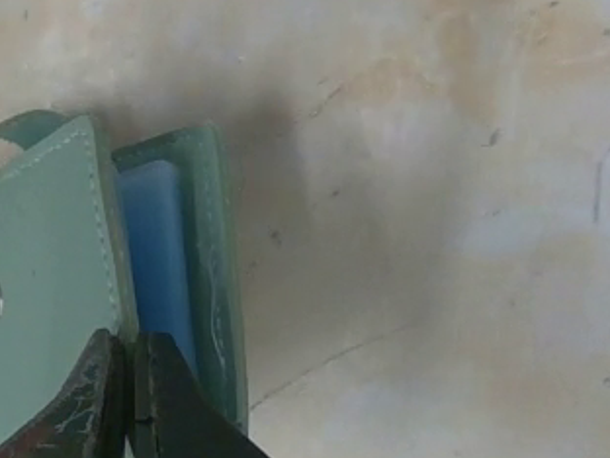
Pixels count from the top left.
[request] How far is the spot at (524,16) from me, looking through this camera (mm)? Just the number.
[reply] 171
[request] the depth at the spot at (456,155) (mm)? Just the number.
[reply] 180
[request] Which of these two is further from the camera: the spot at (40,349), the spot at (436,453)?
[reply] spot at (436,453)
[request] i need the depth for the spot at (352,53)
[mm] Just the number.
[reply] 181
[request] If you stretched a string from the spot at (352,53) straight to the spot at (436,453), how long would it be (mm)? Just the number.
[reply] 89
[request] Tell me how far it is between the spot at (40,349) and the spot at (456,155). [mm] Just the number.
[reply] 93
[request] distance camera the spot at (501,412)
[mm] Just the number.
[reply] 188
